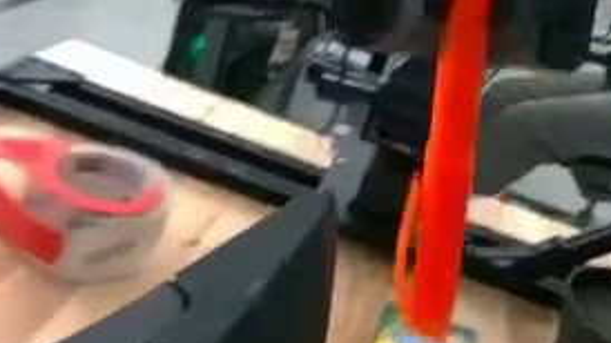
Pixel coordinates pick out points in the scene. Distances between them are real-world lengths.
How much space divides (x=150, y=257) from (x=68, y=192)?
0.265 ft

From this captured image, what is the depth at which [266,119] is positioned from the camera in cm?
84.0

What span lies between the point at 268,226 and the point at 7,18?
3.263 m

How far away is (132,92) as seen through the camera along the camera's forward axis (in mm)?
794

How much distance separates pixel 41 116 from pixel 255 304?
688mm

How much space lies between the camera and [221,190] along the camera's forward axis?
27.50 inches

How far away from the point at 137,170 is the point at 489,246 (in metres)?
0.339

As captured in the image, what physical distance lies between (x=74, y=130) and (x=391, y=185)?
298 millimetres

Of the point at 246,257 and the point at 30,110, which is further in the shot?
the point at 30,110

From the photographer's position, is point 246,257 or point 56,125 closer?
point 246,257

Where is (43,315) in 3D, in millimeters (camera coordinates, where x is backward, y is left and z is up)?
(-508, 164, -90)

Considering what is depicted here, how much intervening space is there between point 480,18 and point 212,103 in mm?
713

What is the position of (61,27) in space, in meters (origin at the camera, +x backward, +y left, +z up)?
(-3.136, 0.986, 0.601)

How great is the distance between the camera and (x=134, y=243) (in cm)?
55.0

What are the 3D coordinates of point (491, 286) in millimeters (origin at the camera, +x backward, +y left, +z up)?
(-676, -177, -108)

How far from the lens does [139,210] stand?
54.0cm

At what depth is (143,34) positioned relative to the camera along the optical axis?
130.67 inches

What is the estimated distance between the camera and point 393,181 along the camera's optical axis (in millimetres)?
668

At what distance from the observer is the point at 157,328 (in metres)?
0.070

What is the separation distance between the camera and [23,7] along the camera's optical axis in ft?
10.516
